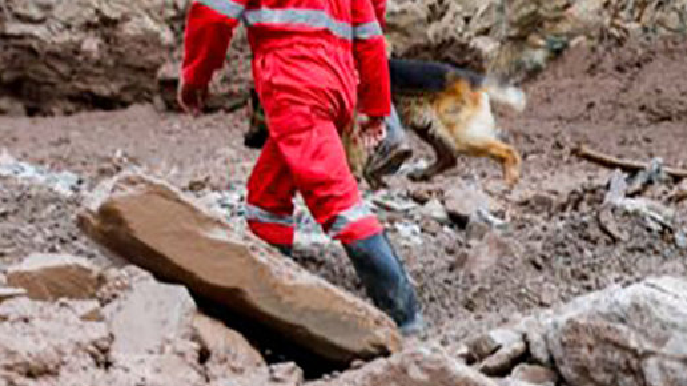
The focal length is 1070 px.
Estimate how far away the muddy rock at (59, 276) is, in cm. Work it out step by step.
Edges: (5, 276), (103, 276)
Physical size ≈ 33.6 cm
Size in the image = 103 − 5 = 98 px
Distance from the camera = focal length × physical size / size in the image = 1070 × 33.6 / 98 = 366.9 cm
